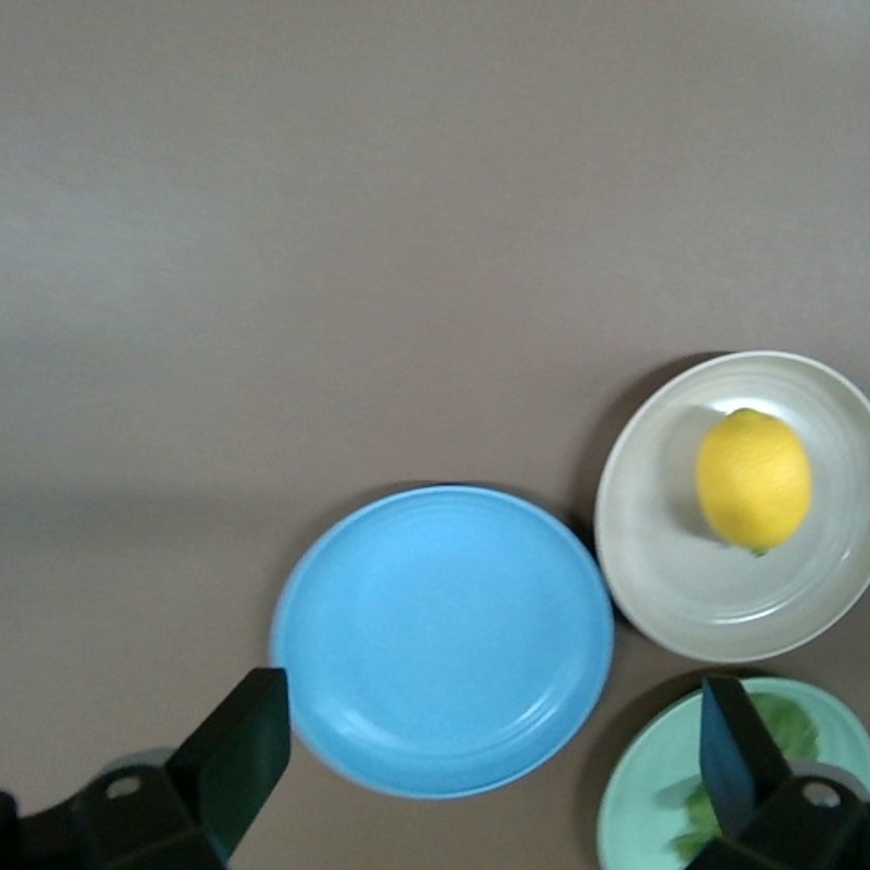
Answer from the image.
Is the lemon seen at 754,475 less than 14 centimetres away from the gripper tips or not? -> No
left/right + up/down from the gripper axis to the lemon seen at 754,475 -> 13.0 centimetres right, 2.4 centimetres up
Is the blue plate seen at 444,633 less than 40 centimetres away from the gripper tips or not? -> Yes
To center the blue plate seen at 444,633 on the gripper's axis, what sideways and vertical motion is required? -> 4.7 centimetres left, 7.4 centimetres down
